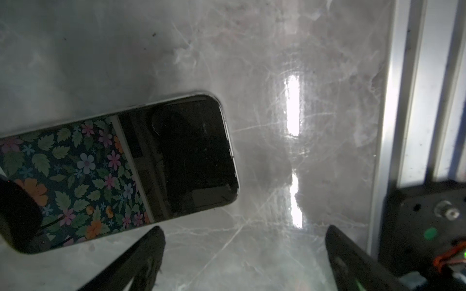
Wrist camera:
Along the tool's up/down axis, how far is the phone from the gripper's pointing line (cm)? Answer in a sentence. Answer: Nudge it 2.7 centimetres up.
Side of the phone with respect to the end effector: left or right? Tell me briefly. Answer: Left, that's it.
how much further does the gripper need to advance to be level with the phone
In cm, please. Tell me briefly. Answer: Looks like 1.7 centimetres.
